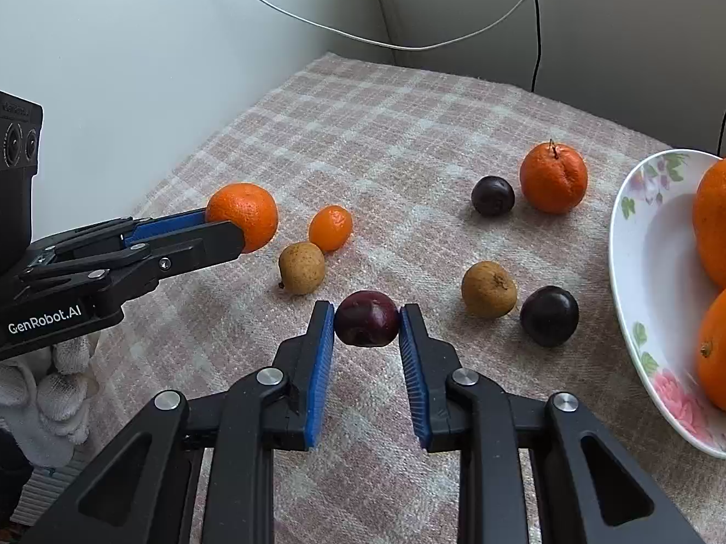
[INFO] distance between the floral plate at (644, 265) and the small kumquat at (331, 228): 175 millimetres
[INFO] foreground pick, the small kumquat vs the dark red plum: the dark red plum
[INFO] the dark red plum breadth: 23 millimetres
